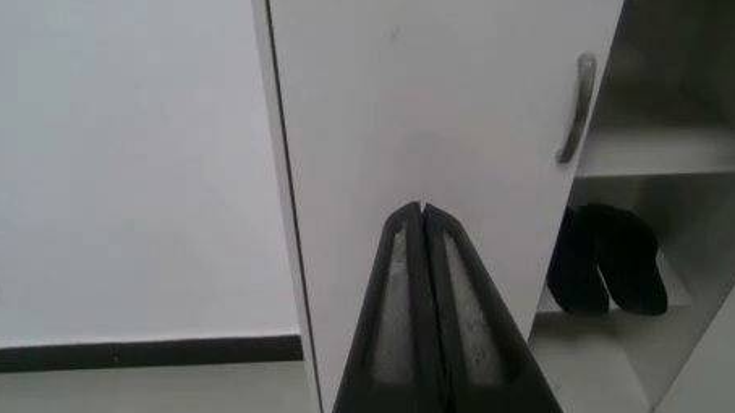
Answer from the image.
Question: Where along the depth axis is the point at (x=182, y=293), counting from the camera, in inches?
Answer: 33.4 inches

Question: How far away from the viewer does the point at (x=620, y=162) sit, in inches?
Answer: 19.8 inches

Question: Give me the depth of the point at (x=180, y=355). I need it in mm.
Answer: 921 millimeters

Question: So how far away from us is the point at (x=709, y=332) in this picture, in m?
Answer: 0.579 meters

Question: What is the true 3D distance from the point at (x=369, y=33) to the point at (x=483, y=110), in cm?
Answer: 10.1 centimeters

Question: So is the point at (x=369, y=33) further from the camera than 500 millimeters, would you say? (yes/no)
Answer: no

